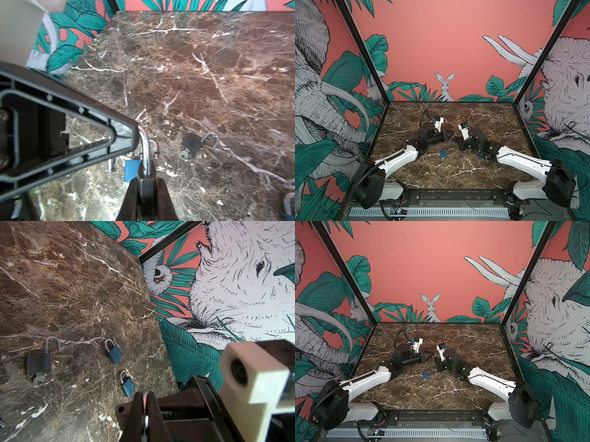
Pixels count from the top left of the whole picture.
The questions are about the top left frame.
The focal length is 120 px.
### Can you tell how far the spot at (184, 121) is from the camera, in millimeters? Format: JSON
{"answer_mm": 276}

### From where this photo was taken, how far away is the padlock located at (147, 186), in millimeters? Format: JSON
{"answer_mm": 70}

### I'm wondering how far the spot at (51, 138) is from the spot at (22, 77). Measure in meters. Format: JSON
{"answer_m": 0.043}

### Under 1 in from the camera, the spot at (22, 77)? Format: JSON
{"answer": false}

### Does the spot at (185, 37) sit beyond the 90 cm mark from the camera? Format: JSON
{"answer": false}

